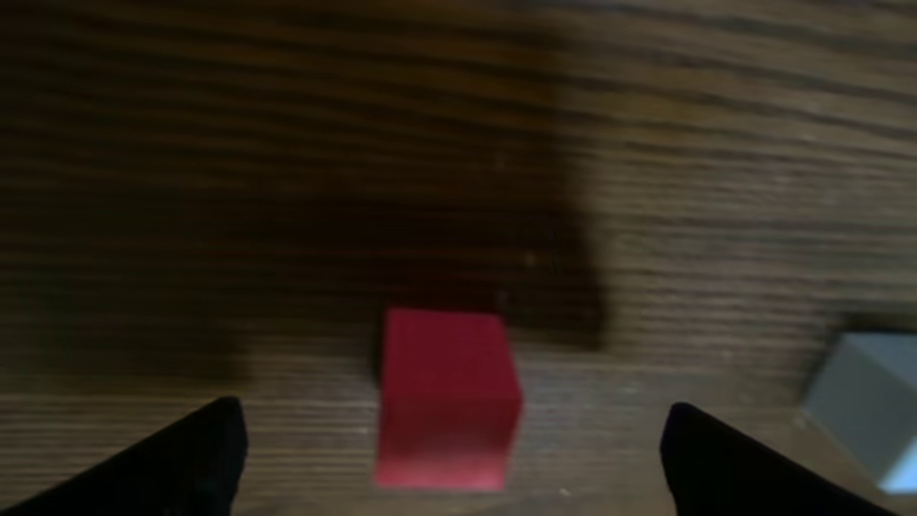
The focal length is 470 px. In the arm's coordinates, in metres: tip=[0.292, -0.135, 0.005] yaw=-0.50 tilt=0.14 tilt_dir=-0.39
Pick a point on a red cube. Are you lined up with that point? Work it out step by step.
Red cube: pixel (450, 380)
Going straight down, the gripper lands at: (449, 431)
Error right in the picture ~ 0.000 m
Error up in the picture ~ 0.017 m
Picture right, in the arm's axes = (cos(yaw), sin(yaw)) = (cos(-0.50), sin(-0.50)) = (0.878, -0.479)
Picture up, in the arm's axes = (-sin(yaw), cos(yaw)) = (0.479, 0.878)
Move = error right * picture right + error up * picture up = 0.000 * (0.878, -0.479) + 0.017 * (0.479, 0.878) = (0.008, 0.015) m
New position = tip + move = (0.292, -0.135) + (0.008, 0.015) = (0.300, -0.120) m
Distance to move = sqrt(0.008**2 + 0.015**2) = 0.017 m
Lined up (within 0.02 m)? 0.017 < 0.02, so yes
